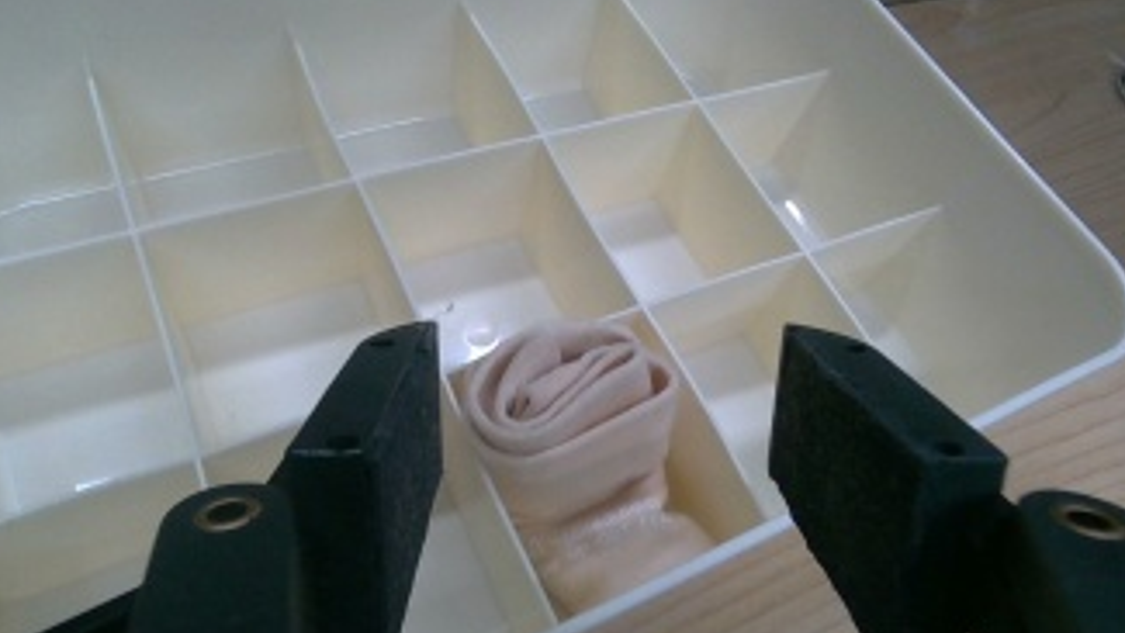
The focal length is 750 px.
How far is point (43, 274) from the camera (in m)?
0.184
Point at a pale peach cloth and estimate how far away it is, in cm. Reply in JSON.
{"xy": [569, 399], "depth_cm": 16.5}
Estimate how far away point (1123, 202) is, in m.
0.331
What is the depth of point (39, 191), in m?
0.233
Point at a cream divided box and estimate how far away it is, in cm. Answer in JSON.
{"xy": [192, 157], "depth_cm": 24.9}
